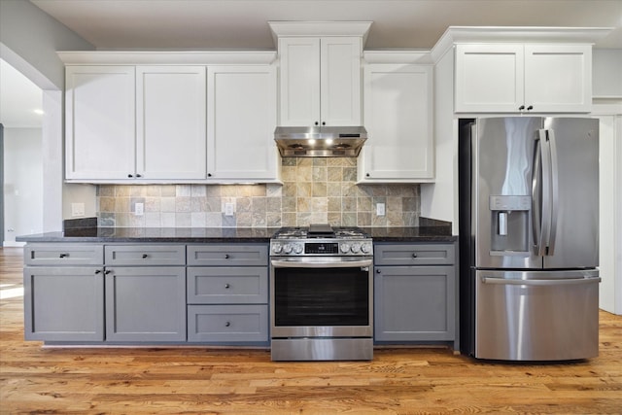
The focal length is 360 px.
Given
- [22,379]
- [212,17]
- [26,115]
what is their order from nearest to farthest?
[22,379], [212,17], [26,115]

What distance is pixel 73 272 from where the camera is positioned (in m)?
2.65

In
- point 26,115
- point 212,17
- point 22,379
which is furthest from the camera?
point 26,115

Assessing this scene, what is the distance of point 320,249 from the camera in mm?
2547

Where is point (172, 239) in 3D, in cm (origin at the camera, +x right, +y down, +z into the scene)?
(-101, 23, 263)

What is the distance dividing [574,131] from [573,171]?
0.27m

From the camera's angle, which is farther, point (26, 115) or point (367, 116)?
point (26, 115)

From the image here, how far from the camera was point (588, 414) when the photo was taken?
6.48 feet

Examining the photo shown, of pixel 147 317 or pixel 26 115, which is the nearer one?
pixel 147 317

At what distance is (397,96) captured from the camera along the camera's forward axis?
2975mm

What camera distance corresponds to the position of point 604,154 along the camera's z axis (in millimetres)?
3617

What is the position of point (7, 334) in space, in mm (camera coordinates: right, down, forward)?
(-2567, 1076, 3047)

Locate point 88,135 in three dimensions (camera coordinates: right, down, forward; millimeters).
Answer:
(-1848, -599, 3000)

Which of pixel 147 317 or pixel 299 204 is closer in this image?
pixel 147 317

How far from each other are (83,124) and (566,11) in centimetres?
398

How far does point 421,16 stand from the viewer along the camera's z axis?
9.42ft

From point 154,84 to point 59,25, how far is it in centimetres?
91

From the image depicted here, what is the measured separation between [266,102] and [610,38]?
311 centimetres

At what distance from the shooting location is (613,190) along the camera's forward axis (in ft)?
11.7

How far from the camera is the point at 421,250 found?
266cm

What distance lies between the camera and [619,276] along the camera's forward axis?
3.56 m

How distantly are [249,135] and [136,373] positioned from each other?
6.30 ft

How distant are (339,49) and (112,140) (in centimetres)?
202
